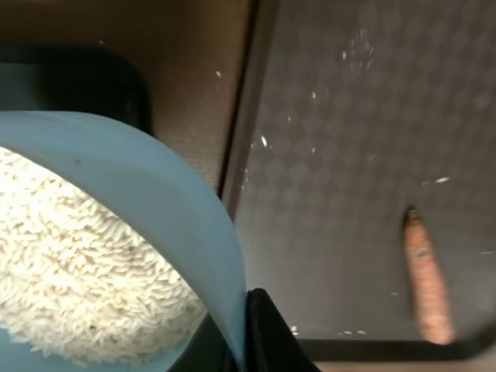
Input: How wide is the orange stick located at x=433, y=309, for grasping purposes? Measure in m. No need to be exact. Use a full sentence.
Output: The physical width of the orange stick located at x=433, y=309 comes out to 0.02 m.
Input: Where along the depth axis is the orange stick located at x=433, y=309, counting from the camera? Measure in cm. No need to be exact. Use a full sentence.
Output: The estimated depth of the orange stick located at x=433, y=309 from the camera is 28 cm.
